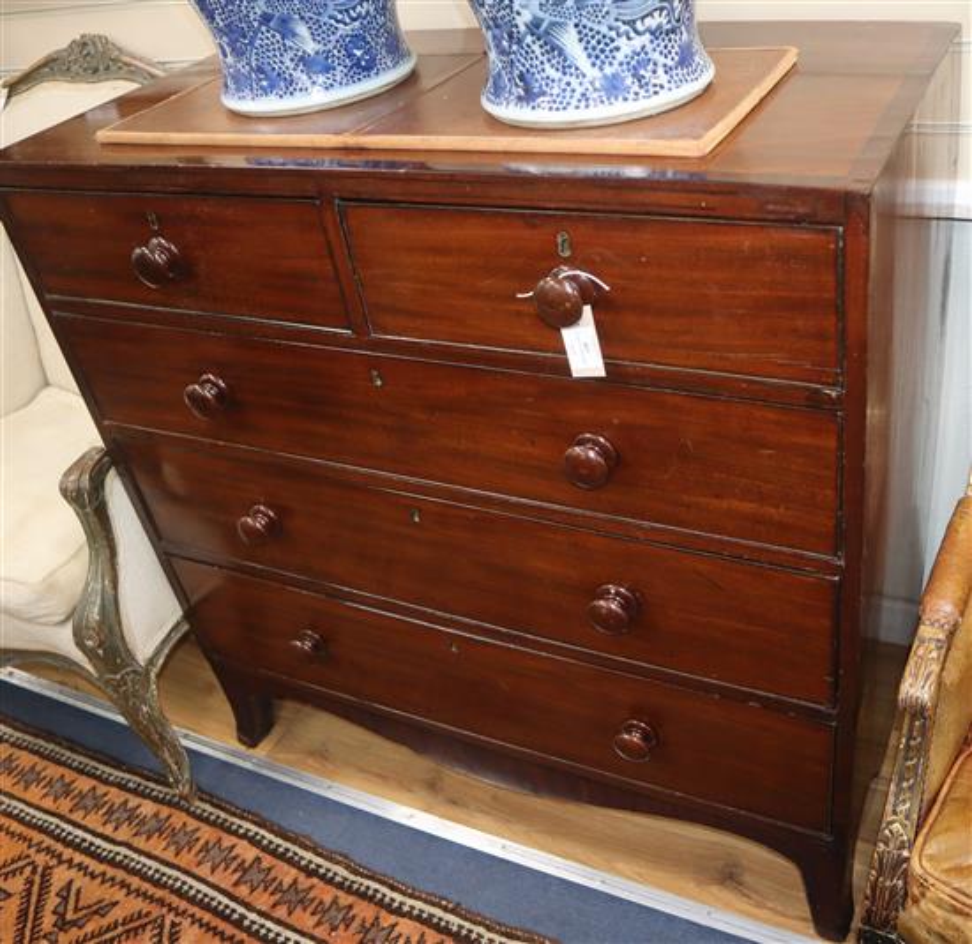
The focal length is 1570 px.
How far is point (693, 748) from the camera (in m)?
1.85
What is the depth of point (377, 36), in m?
1.73
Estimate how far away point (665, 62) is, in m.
1.52
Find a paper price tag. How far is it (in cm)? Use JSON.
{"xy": [584, 347], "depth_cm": 155.5}
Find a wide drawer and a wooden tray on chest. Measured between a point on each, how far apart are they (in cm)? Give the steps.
Wide drawer: at (486, 430), depth: about 169.7 cm
Wooden tray on chest: at (463, 115), depth: about 163.9 cm
Difference across the image: about 32.8 cm
Depth difference = 169.7 - 163.9 = 5.8 cm
Distance = sqrt(difference across the image^2 + depth difference^2) = sqrt(32.8^2 + 5.8^2) = 33.3 cm
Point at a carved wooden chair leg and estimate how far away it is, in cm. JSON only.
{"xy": [110, 630], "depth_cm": 217.2}
